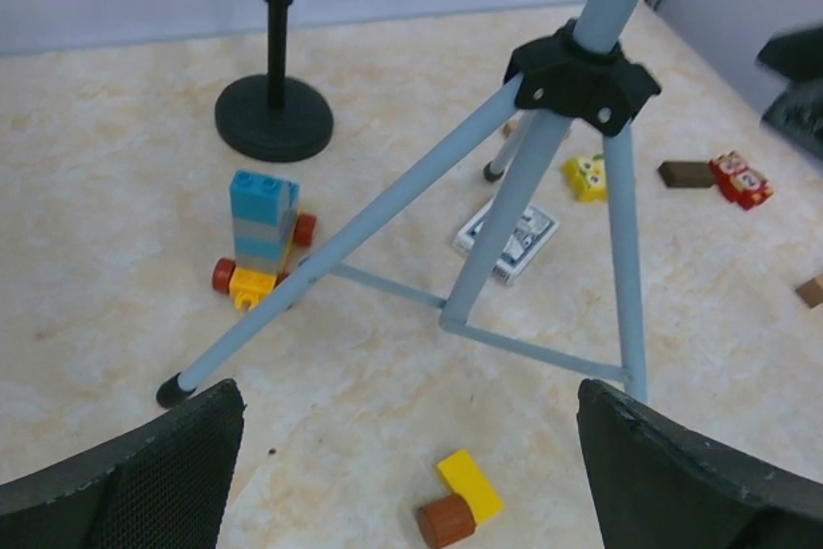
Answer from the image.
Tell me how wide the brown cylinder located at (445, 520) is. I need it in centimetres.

Around 3.5 centimetres across.

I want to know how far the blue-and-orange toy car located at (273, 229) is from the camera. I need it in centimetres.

About 39.5 centimetres from the camera.

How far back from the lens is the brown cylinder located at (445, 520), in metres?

Looks like 0.373 metres.

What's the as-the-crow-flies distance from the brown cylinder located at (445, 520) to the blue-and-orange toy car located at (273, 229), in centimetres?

About 22.5 centimetres.

